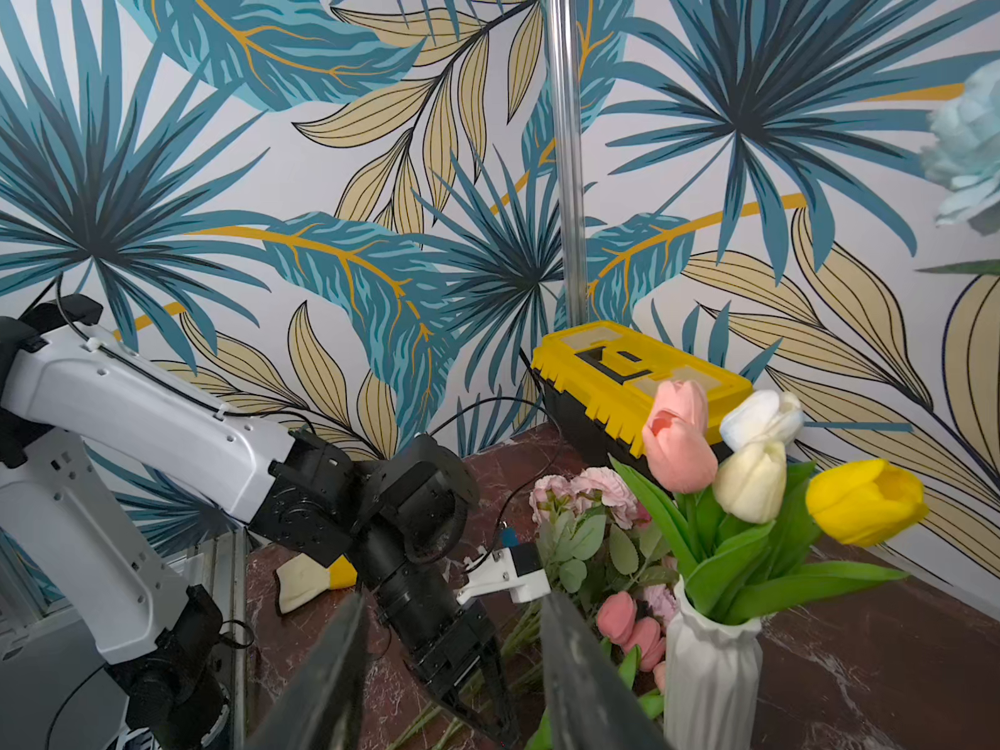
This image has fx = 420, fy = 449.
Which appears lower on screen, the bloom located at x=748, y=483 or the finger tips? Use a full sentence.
The finger tips are lower in the 2D image.
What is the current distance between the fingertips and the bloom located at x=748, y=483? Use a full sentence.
The bloom located at x=748, y=483 is located 21 cm from the end effector's fingertips.
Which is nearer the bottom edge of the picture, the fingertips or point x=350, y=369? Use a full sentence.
The fingertips are nearer the bottom of the picture than point x=350, y=369.
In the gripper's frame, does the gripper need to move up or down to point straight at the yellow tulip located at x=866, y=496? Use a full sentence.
To aim directly at the yellow tulip located at x=866, y=496, the end effector must shift, in its own frame, down.
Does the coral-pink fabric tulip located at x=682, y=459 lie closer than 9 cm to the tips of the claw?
no
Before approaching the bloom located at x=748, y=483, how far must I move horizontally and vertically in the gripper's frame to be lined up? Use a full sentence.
In the end effector's frame, pointing the fingers straight at the bloom located at x=748, y=483 calls for a shift of 16 cm right and 6 cm down.
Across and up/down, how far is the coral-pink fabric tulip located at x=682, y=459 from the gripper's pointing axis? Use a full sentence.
The sideways and vertical offset from the gripper's axis to the coral-pink fabric tulip located at x=682, y=459 is 12 cm right and 5 cm down.
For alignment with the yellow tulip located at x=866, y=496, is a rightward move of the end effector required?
yes
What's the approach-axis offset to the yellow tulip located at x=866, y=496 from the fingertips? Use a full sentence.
The fingertips would come level with the yellow tulip located at x=866, y=496 after a forward move of 9 cm.
